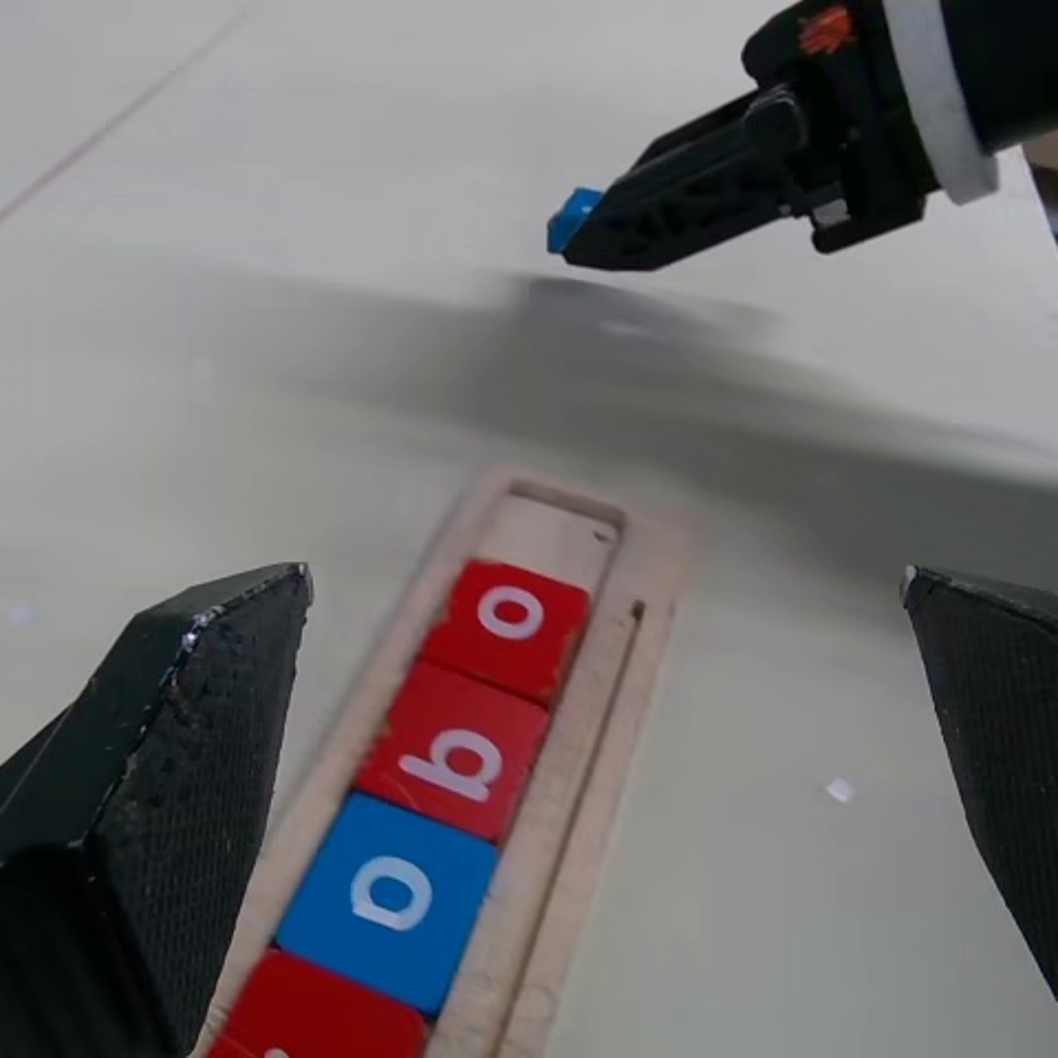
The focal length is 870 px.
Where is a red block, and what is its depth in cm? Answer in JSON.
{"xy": [452, 754], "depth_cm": 16.7}
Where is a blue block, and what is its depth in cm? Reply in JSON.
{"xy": [384, 909], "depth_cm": 14.7}
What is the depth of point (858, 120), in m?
0.204
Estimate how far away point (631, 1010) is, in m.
0.146
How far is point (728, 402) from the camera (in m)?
0.250
